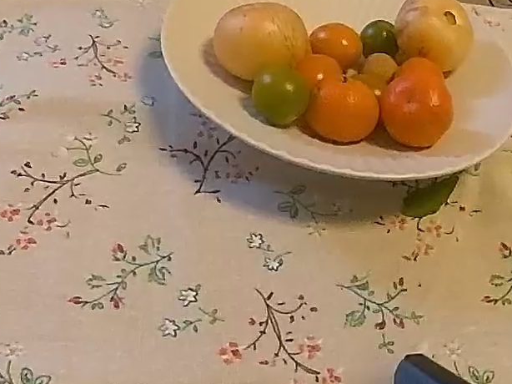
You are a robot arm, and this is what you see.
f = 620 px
Prompt: Measured horizontally, which side edge of the photo is a shorter distance from the orange tomato located at (341, 113): right or left?
Response: right

Prompt: Would a coin placed midway between the big tan round fruit located at (258, 38) and the orange tomato located at (341, 113) be on the left of the orange tomato located at (341, 113) in the photo?
Response: yes

